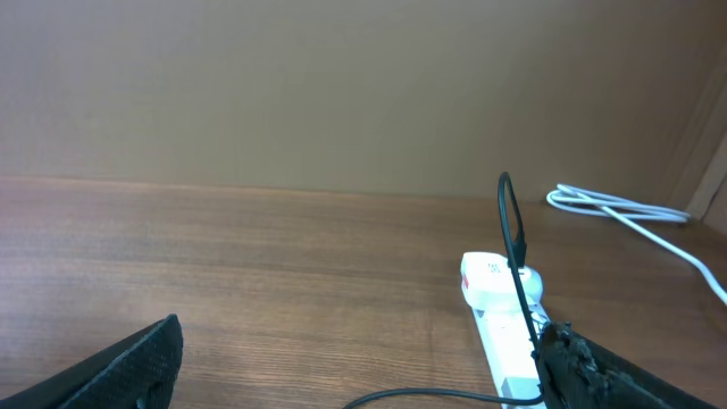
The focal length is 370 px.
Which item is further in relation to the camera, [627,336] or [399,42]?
[399,42]

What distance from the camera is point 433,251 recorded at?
487mm

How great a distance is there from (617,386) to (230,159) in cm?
63.8

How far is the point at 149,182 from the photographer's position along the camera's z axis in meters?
0.66

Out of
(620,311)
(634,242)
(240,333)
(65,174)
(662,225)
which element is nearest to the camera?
(240,333)

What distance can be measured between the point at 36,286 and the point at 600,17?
0.79 metres

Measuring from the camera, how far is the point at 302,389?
293 mm

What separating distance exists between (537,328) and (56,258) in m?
0.54

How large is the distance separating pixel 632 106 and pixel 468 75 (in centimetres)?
26.8

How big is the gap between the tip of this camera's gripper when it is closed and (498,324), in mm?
279

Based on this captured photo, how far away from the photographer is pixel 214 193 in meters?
0.62

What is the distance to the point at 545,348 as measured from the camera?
9.1 centimetres

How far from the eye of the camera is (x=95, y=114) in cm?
60.5

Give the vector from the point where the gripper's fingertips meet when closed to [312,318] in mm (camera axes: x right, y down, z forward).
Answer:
(-46, 79, 270)

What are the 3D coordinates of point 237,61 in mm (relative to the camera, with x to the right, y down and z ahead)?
(-187, -217, 564)

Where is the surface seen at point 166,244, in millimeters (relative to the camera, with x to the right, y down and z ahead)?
(-251, 54, 475)

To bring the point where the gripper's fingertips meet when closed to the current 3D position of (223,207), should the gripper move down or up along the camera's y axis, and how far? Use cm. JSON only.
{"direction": "up", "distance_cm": 2.9}

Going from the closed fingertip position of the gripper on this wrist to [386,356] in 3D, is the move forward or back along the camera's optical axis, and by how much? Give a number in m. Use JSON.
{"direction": "forward", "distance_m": 0.231}

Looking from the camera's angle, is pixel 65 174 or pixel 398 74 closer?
pixel 398 74

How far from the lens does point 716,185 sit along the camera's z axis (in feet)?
1.96

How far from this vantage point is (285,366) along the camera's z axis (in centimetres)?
31.1

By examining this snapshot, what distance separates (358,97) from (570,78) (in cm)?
32.8

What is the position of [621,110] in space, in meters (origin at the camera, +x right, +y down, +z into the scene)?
(0.418, -0.148, 0.582)

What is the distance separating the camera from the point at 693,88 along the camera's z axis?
563 millimetres

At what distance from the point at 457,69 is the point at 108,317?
1.784 ft

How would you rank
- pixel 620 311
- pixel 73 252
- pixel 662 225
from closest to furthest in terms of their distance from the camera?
pixel 620 311 < pixel 73 252 < pixel 662 225

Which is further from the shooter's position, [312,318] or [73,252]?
[73,252]
